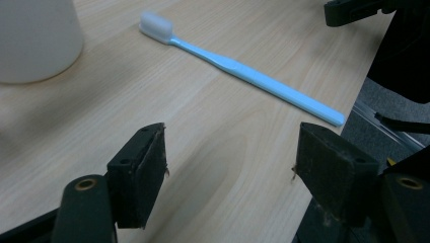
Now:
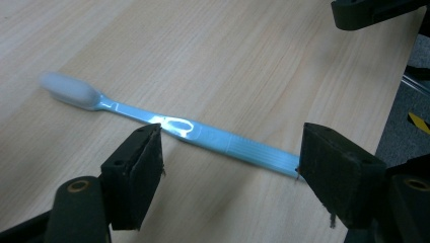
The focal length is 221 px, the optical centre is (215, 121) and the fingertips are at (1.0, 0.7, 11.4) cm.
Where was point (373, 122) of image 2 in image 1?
[347, 95]
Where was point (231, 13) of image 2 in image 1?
[257, 11]
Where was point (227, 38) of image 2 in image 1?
[253, 24]
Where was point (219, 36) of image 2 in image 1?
[248, 22]
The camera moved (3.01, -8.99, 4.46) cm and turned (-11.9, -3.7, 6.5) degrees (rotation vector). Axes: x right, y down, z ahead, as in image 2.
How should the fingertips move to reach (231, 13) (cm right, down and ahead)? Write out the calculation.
In image 1: (257, 11)
Lens distortion: small
With the camera's turn undone = (257, 11) rotated by (11.9, 3.7, -6.5) degrees = (262, -62)
Shift in y = -62 − 13 = -75 px
Pixels from centre = -62 − 121 = -183 px
Depth = (focal length × move down − pixels from centre × move ahead) ÷ shift = (221 × (-8.99) − (-183) × 4.46) ÷ (-75) = (-1986.79 − (-816.18)) ÷ (-75) = -1170.61 ÷ (-75) = 15.6 cm
Right of the camera = (x − centre x) × depth ÷ focal length = (231 − 215) × 15.6 ÷ 221 = 1.1 cm
Down from the camera = (y − centre y) × depth ÷ focal length = (13 − 121) × 15.6 ÷ 221 = -7.6 cm
Offset = (right, down, depth) − fingertips = (1.1, -7.6, 15.6) − (1.0, 0.7, 11.4) = (0.1, -8.3, 4.2) cm
Between the fingers? no
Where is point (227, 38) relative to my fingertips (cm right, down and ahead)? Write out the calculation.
In image 1: (253, 24)
Lens distortion: small
With the camera's turn undone = (253, 24) rotated by (11.9, 3.7, -6.5) degrees = (258, -44)
Shift in y = -44 − 38 = -82 px
Pixels from centre = -44 − 121 = -165 px
Depth = (focal length × move down − pixels from centre × move ahead) ÷ shift = (221 × (-8.99) − (-165) × 4.46) ÷ (-82) = (-1986.79 − (-735.9)) ÷ (-82) = -1250.89 ÷ (-82) = 15.3 cm
Right of the camera = (x − centre x) × depth ÷ focal length = (227 − 215) × 15.3 ÷ 221 = 0.8 cm
Down from the camera = (y − centre y) × depth ÷ focal length = (38 − 121) × 15.3 ÷ 221 = -5.7 cm
Offset = (right, down, depth) − fingertips = (0.8, -5.7, 15.3) − (1.0, 0.7, 11.4) = (-0.2, -6.4, 3.9) cm
Between the fingers? no
